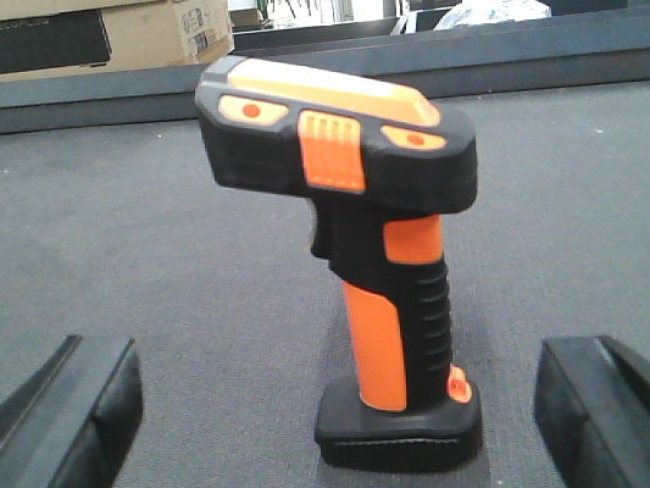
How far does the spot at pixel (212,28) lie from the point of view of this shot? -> Its depth is about 1.008 m.
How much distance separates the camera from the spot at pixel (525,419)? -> Close to 0.303 m.
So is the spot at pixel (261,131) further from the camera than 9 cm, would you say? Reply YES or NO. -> YES.
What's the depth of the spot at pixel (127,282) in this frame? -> 0.482 m.
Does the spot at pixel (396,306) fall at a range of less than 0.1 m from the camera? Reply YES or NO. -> NO.
